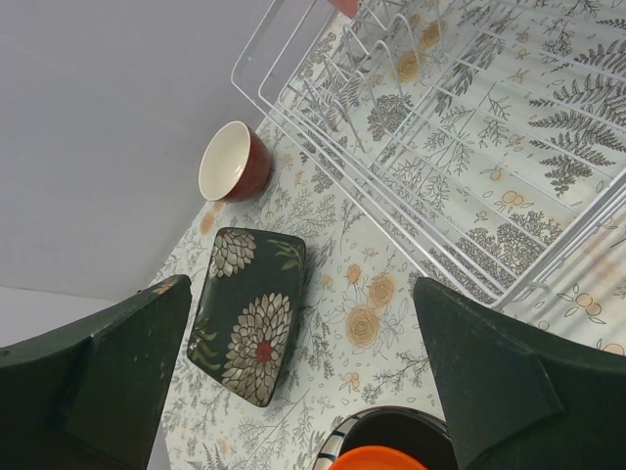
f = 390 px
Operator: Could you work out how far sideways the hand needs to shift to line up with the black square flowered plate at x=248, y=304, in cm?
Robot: Left: 7.3 centimeters.
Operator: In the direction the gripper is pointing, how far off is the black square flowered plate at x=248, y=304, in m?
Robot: 0.171 meters.
